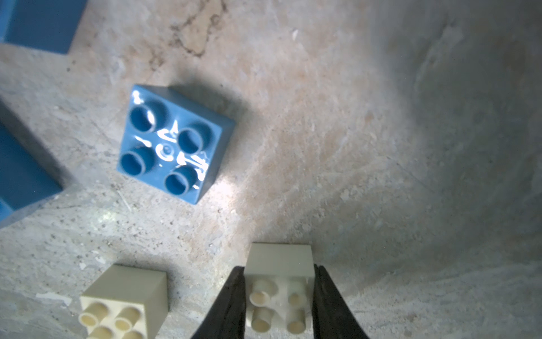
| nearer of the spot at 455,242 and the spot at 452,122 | The spot at 452,122 |
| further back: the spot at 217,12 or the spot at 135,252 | The spot at 135,252 |
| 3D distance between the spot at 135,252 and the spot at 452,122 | 7 inches |
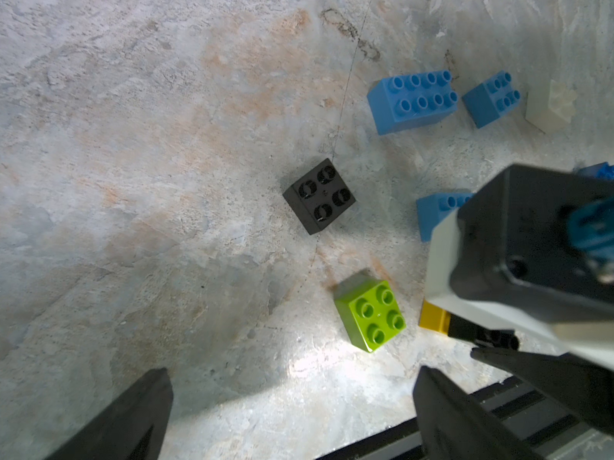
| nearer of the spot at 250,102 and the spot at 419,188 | The spot at 250,102 |
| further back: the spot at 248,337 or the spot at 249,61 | The spot at 249,61 |
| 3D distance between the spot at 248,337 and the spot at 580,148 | 15 inches |
